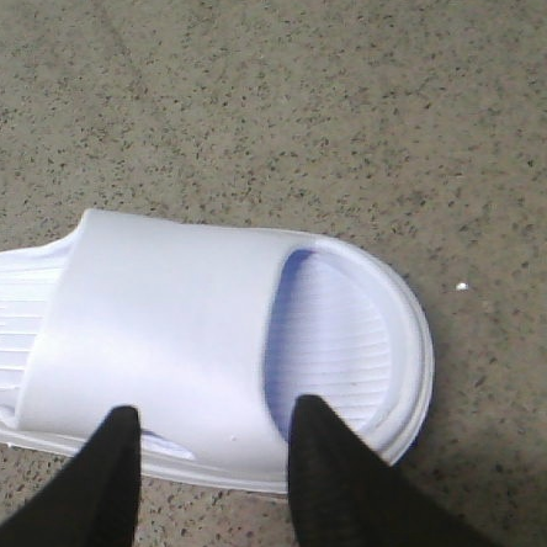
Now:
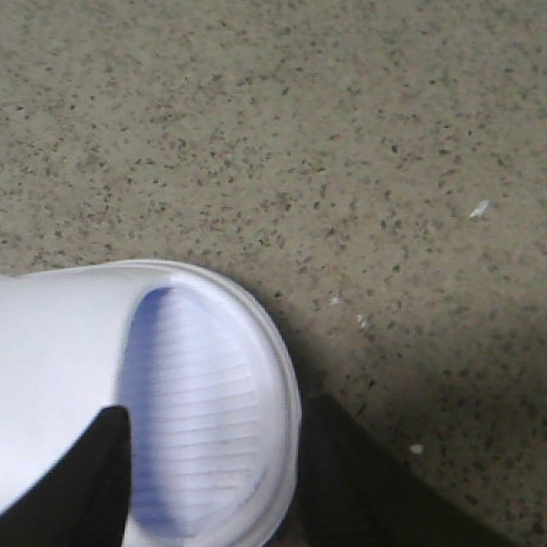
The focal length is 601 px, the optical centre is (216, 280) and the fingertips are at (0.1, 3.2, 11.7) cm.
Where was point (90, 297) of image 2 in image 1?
[248, 244]
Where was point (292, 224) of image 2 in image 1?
[426, 218]
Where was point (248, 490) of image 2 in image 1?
[377, 419]
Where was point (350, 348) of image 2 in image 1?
[474, 328]
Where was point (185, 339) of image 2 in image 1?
[322, 297]
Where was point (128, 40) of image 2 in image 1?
[282, 52]
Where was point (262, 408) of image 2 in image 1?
[395, 356]
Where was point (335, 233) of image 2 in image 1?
[467, 229]
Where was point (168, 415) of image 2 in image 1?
[302, 358]
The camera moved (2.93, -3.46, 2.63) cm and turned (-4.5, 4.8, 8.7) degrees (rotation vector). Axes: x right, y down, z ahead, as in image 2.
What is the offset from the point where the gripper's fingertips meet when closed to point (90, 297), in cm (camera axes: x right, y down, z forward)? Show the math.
In image 1: (248, 244)
Lens distortion: small
Corrected for the turn = (248, 244) rotated by (4.5, -4.8, -8.7) degrees = (188, 196)
Parallax in y = 196 - 297 = -101 px
Pixels from centre = 196 - 280 = -84 px
Depth = (focal length * move down - pixels from centre * move ahead) / parallax = (601 * (-3.46) - (-84) * 2.63) / (-101) = (-2079.46 - (-220.92)) / (-101) = -1858.54 / (-101) = 18.4 cm
Right of the camera = (x - centre x) * depth / focal length = (90 - 216) * 18.4 / 601 = -3.9 cm
Down from the camera = (y - centre y) * depth / focal length = (297 - 280) * 18.4 / 601 = 0.5 cm
From the fingertips = (right, down, depth) - fingertips = (-3.9, 0.5, 18.4) - (0.1, 3.2, 11.7) = (-4.0, -2.7, 6.7) cm
Would closing now pinch that exact spot? no
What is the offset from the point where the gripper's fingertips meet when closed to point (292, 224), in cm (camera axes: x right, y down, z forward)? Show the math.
In image 1: (426, 218)
Lens distortion: small
Corrected for the turn = (426, 218) rotated by (4.5, -4.8, -8.7) degrees = (358, 145)
Parallax in y = 145 - 224 = -79 px
Pixels from centre = 145 - 280 = -135 px
Depth = (focal length * move down - pixels from centre * move ahead) / parallax = (601 * (-3.46) - (-135) * 2.63) / (-79) = (-2079.46 - (-355.05)) / (-79) = -1724.41 / (-79) = 21.8 cm
Right of the camera = (x - centre x) * depth / focal length = (292 - 216) * 21.8 / 601 = 2.8 cm
Down from the camera = (y - centre y) * depth / focal length = (224 - 280) * 21.8 / 601 = -2.0 cm
From the fingertips = (right, down, depth) - fingertips = (2.8, -2.0, 21.8) - (0.1, 3.2, 11.7) = (2.7, -5.2, 10.1) cm
Would closing now pinch that exact spot? no
